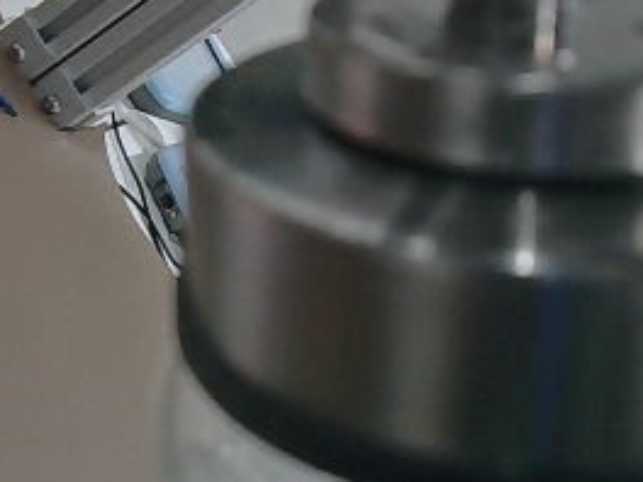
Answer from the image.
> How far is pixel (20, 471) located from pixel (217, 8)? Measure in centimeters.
25.7 centimeters.
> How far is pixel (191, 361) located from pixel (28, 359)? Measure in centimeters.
18.3 centimeters.
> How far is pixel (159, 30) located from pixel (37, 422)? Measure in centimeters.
22.1 centimeters.
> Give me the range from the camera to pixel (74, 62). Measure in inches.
23.7 inches.
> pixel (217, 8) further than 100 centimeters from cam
No.
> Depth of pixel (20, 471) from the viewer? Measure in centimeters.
44.9 centimeters.
